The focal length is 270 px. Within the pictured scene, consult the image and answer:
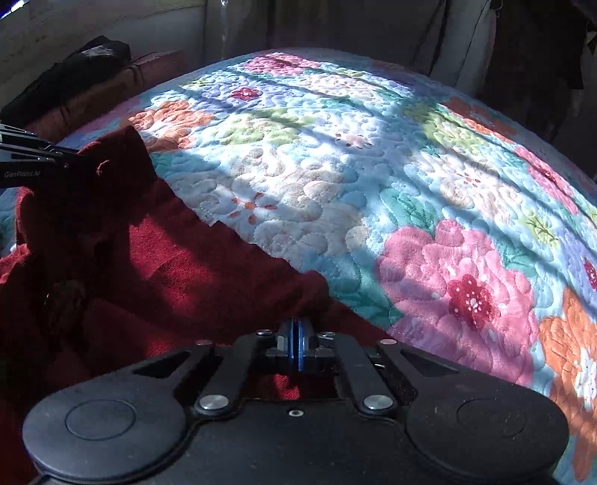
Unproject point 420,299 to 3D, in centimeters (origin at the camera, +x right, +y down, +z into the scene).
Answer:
(8.9, 2.8, 18.3)

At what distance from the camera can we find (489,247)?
0.215 meters

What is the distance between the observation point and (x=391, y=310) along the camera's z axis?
0.177 metres

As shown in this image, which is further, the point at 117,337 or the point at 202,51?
the point at 202,51

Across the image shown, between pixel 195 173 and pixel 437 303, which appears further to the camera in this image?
pixel 195 173

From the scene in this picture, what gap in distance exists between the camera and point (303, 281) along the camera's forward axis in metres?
0.168

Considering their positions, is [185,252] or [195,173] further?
[195,173]

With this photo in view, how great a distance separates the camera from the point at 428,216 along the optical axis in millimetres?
233

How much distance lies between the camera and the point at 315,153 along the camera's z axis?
278 mm

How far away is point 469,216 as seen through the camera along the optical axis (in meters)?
0.239

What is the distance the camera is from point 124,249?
18.4 cm

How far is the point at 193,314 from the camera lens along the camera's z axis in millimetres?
156

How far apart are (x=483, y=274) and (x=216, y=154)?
0.926 ft

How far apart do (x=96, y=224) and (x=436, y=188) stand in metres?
0.323

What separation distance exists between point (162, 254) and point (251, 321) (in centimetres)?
8.7

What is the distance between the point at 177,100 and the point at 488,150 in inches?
19.62

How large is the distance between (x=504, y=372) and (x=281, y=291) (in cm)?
17.1

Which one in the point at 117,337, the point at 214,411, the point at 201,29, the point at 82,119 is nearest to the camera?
the point at 214,411

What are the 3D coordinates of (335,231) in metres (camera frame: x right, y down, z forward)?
(0.031, -0.023, 0.215)

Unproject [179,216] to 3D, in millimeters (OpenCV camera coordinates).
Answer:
(-92, -35, 208)

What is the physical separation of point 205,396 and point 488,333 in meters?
0.197

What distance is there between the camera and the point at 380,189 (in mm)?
250

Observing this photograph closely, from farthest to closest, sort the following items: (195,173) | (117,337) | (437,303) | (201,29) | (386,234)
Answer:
(201,29) > (195,173) > (386,234) > (437,303) > (117,337)
